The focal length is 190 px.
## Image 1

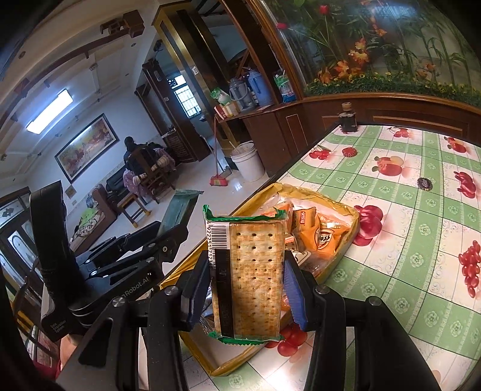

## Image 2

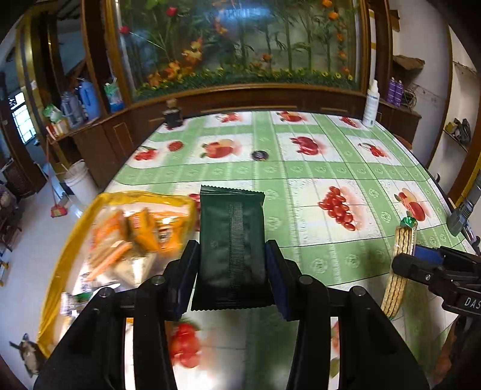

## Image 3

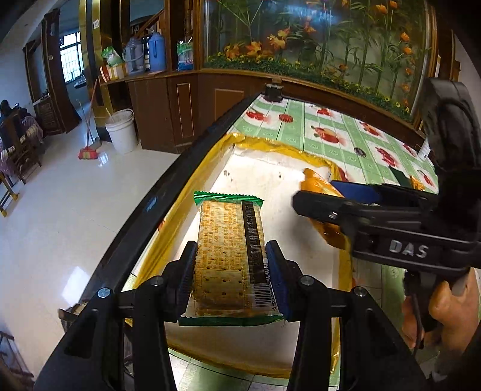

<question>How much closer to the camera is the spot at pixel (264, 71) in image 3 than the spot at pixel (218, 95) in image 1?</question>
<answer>2.1 feet</answer>
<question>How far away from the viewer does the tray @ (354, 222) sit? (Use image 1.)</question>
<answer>approximately 0.7 feet</answer>
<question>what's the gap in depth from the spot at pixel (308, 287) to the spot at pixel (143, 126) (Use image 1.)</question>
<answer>approximately 13.0 feet</answer>
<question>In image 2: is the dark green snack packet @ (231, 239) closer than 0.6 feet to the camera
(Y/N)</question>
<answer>Y</answer>
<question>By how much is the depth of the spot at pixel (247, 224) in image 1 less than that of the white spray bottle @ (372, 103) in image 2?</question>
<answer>1.0 feet</answer>
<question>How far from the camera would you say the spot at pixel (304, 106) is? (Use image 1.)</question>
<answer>approximately 4.1 feet</answer>
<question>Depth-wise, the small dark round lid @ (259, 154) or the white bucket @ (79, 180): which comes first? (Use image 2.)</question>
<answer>the small dark round lid</answer>
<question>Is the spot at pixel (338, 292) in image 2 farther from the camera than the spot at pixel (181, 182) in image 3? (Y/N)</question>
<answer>N</answer>
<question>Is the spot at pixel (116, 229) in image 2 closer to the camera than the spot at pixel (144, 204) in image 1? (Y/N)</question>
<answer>Y</answer>
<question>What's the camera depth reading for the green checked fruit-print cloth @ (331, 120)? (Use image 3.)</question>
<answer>approximately 1.6 feet</answer>
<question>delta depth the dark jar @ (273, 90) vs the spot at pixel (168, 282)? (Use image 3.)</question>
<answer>approximately 1.5 feet</answer>
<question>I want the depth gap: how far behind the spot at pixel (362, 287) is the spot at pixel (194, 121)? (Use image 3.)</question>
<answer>approximately 4.6 feet</answer>
